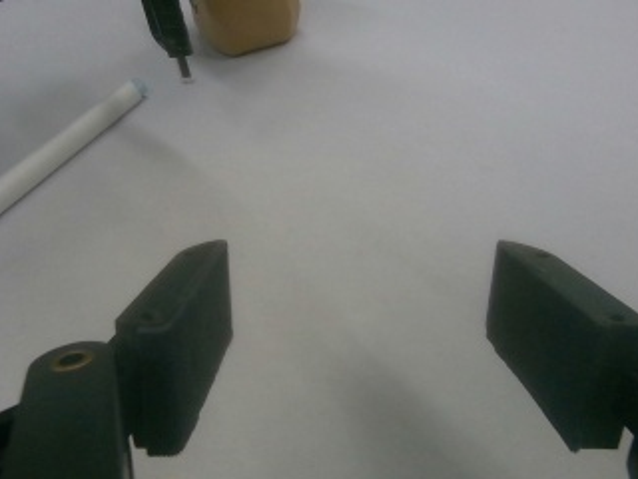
Estimate the depth separation of the spot at x=453, y=26 relative to the white stick near x=24, y=170.
[1] 3.4 inches
[2] 1.7 inches
1
Estimate how far from the lens the spot at x=325, y=360 is.
[1] 18.3 inches
[2] 5.8 inches
[3] 10.3 inches
2
Which lies at the greater depth: the spot at x=595, y=94 or the spot at x=178, y=246?
[1] the spot at x=595, y=94
[2] the spot at x=178, y=246
1
What's the distance to the spot at x=186, y=396 from the camera position?
[1] 2.8 inches
[2] 5.5 inches
1
Say the depth of the spot at x=617, y=184.
[1] 7.5 inches
[2] 15.2 inches
[3] 3.7 inches
1
Camera distance of the spot at x=168, y=242?
[1] 0.7 inches
[2] 1.5 inches
[3] 3.3 inches
[4] 7.3 inches
4
